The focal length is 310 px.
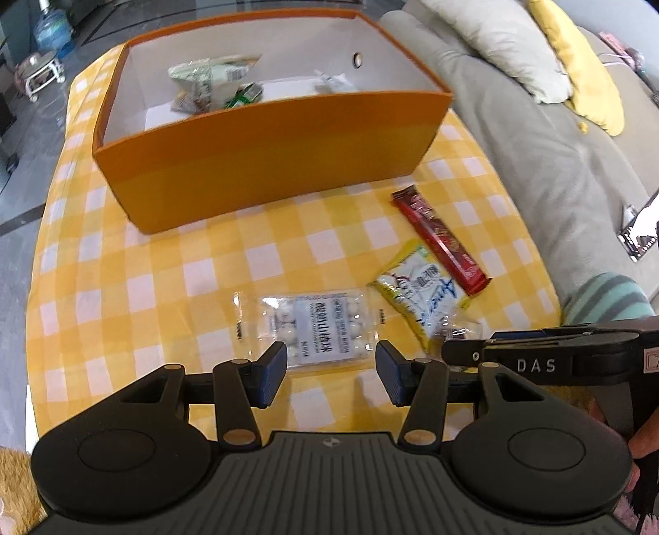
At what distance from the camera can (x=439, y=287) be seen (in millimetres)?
260

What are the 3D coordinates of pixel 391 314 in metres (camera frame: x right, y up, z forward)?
(0.051, -0.034, 0.256)

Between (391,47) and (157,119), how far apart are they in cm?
29.3

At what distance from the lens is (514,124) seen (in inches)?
18.77

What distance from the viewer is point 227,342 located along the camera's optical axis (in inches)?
8.87

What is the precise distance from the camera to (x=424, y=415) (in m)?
0.069

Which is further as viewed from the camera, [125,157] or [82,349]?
[82,349]

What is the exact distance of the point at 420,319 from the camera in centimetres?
24.4

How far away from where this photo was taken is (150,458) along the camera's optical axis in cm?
4.7

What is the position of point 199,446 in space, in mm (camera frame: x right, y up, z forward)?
(-28, -37, 54)

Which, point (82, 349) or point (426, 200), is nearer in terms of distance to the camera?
point (82, 349)

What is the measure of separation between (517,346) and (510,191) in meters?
0.468

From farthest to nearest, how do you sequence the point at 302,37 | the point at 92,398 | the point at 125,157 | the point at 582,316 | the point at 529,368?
the point at 302,37 > the point at 582,316 > the point at 92,398 > the point at 125,157 > the point at 529,368

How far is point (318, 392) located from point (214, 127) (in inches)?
8.06

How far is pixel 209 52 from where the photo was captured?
0.912 ft

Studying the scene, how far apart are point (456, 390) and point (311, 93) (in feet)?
1.291

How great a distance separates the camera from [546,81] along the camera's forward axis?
1.533 feet

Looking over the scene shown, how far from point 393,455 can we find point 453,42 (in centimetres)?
88.2

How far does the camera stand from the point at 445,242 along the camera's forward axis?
0.907 feet

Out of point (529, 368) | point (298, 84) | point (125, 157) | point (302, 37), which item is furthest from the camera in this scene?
point (298, 84)

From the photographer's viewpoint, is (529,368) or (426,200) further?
(426,200)

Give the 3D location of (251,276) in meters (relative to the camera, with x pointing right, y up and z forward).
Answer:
(-0.066, -0.002, 0.250)

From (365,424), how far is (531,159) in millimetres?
535
